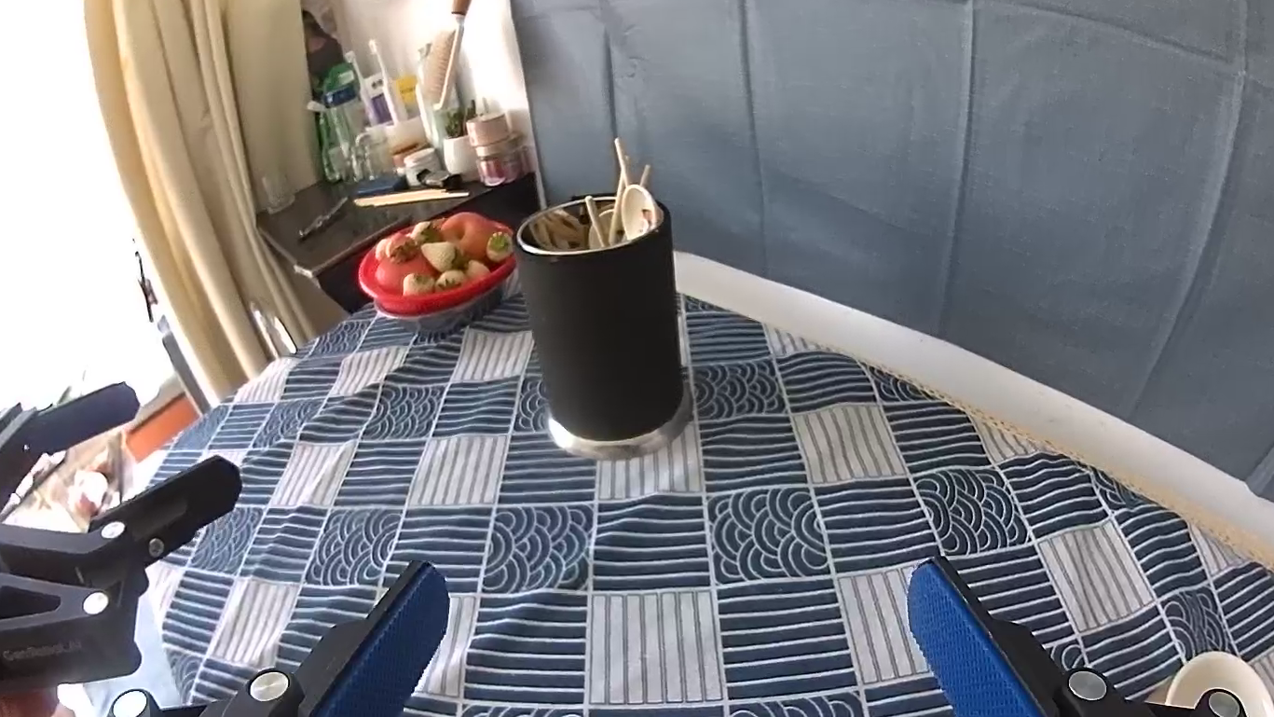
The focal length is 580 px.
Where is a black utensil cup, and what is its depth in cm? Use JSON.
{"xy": [602, 308], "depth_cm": 35.1}
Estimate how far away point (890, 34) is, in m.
0.355
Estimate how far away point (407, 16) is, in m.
0.752
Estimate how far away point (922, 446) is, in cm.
40.3
